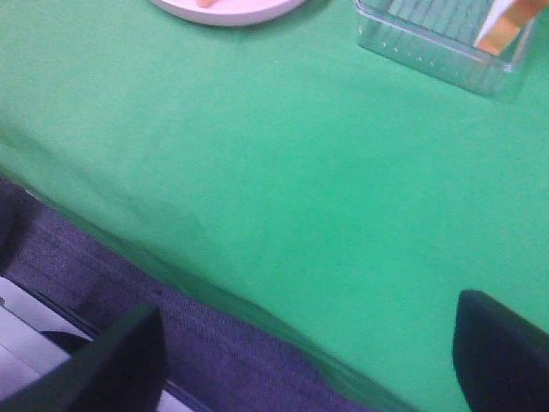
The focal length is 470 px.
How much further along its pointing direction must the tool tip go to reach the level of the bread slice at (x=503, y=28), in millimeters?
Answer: Around 287 millimeters forward.
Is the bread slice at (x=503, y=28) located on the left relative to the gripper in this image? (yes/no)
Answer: no
